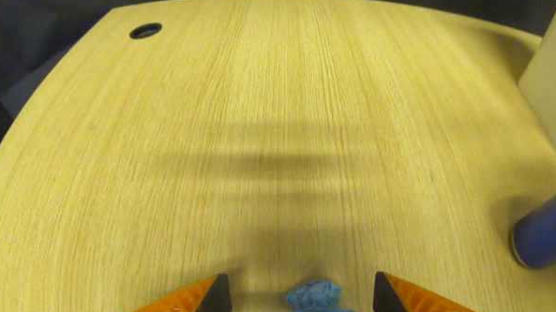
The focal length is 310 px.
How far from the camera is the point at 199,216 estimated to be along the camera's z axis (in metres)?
0.230

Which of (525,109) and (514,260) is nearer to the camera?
(514,260)

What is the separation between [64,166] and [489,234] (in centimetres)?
42.3

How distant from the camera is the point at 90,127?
0.296 m

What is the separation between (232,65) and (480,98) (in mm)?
327

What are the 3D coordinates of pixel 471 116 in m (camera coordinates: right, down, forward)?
(0.229, -0.053, 0.301)

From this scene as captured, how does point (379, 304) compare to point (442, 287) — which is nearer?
point (379, 304)

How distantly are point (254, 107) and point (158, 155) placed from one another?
0.112 m

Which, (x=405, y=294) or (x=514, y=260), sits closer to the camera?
(x=405, y=294)

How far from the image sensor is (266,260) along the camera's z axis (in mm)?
207

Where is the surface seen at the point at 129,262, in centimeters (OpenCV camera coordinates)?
(-11.8, 9.5, 20.3)

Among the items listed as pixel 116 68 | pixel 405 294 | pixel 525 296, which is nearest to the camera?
pixel 405 294

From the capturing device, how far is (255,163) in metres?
0.263

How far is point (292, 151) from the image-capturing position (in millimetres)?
272

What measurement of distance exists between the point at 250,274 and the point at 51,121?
330 mm

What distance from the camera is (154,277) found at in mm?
196

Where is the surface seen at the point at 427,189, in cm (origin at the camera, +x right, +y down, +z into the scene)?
(13.2, 3.5, 24.1)

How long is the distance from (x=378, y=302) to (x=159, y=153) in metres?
0.232

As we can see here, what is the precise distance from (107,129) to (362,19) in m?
0.433

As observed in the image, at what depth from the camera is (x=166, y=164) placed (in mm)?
263

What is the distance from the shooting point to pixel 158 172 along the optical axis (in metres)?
0.257

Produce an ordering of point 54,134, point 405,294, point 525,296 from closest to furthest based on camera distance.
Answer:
point 405,294 < point 525,296 < point 54,134

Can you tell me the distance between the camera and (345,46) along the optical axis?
1.260 ft
